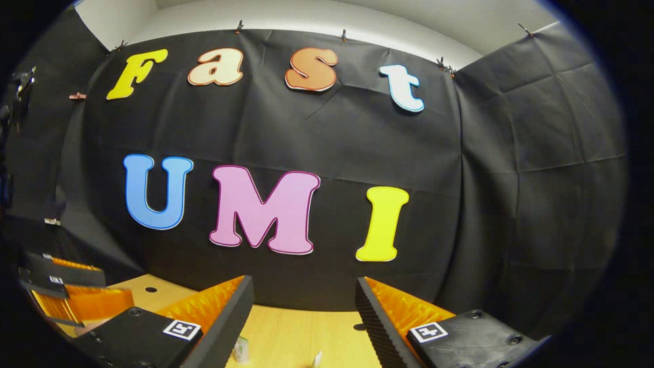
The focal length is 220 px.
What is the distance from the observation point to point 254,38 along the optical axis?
29.44 inches

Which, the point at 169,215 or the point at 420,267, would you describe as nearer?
the point at 169,215

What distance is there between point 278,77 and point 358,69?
335 millimetres

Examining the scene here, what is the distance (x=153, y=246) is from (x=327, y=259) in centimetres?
70.3

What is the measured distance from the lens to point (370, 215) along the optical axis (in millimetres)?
730

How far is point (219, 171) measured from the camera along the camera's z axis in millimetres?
671

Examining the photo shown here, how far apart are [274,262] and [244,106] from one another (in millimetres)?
641

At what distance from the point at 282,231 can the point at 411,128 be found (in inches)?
25.56

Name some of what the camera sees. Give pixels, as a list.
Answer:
- tube [241,349]

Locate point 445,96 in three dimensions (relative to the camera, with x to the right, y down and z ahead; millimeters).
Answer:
(581, -464, 844)

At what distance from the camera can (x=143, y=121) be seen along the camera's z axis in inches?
24.27

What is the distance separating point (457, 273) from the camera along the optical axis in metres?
0.719

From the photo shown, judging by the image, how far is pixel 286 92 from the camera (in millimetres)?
732

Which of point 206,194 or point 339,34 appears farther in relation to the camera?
point 339,34

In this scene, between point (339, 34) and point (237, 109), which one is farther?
point (339, 34)

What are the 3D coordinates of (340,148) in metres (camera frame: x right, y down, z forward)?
(0.048, -0.139, 0.734)

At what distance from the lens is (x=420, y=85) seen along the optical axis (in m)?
0.829

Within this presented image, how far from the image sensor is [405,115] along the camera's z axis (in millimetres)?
784
